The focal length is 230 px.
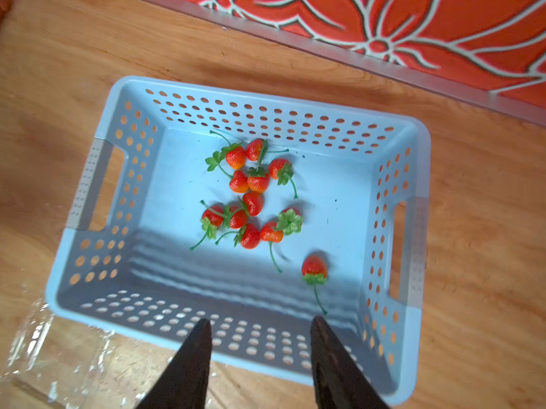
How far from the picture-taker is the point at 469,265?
0.861 ft

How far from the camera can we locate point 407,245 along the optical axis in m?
0.191

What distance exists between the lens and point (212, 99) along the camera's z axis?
0.229 meters

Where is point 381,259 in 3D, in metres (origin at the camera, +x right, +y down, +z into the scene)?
(0.105, 0.050, 0.230)

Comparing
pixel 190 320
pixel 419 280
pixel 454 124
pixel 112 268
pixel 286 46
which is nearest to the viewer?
pixel 419 280

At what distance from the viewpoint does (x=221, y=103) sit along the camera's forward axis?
0.760 ft

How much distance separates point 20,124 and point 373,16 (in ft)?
1.639

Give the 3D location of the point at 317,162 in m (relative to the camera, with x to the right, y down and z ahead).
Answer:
(0.054, -0.048, 0.283)

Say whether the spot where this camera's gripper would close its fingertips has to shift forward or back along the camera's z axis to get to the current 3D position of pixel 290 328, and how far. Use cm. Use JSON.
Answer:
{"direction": "forward", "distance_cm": 14.3}

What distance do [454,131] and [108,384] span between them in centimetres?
49.4

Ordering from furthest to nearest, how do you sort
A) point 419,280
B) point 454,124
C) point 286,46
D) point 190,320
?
point 286,46 > point 454,124 > point 190,320 > point 419,280

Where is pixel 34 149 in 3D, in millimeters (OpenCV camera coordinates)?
(-334, -72, 303)

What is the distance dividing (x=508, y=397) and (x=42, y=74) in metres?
0.684

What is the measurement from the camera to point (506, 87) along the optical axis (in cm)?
29.9

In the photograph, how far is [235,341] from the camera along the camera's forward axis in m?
0.199

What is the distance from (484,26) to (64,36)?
0.561 metres

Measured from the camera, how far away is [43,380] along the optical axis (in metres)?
0.252

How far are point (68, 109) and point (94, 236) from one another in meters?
0.217

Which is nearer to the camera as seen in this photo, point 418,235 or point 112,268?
point 418,235

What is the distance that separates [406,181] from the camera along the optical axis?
0.210m

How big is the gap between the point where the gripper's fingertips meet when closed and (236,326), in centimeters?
14.3

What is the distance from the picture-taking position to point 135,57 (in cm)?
32.4

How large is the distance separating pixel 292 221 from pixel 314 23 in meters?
0.260

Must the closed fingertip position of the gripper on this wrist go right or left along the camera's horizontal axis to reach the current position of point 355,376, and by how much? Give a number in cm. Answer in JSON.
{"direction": "right", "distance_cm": 2.7}

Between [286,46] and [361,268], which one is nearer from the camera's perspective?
[361,268]

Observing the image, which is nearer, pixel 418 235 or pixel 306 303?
pixel 418 235

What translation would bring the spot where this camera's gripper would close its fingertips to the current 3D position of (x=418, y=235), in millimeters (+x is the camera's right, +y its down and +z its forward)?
(119, -26, 92)
